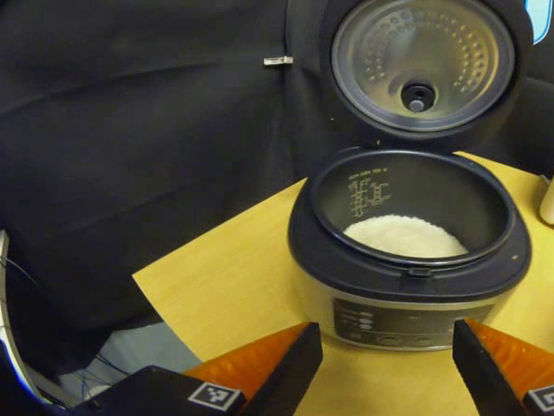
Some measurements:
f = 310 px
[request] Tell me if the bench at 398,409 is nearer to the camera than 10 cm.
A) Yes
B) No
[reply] B
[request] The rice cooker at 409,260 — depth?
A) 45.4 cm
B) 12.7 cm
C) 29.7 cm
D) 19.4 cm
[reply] D
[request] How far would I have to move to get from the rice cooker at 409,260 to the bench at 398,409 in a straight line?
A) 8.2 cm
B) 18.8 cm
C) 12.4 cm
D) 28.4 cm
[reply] B
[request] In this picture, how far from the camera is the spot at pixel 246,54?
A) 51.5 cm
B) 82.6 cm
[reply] B
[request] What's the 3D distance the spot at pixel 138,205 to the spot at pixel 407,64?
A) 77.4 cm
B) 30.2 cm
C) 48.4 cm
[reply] A
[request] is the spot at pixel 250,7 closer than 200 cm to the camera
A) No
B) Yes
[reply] B
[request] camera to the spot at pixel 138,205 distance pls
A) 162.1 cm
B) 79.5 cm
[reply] B
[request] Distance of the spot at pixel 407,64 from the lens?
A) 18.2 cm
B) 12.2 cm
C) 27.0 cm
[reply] C
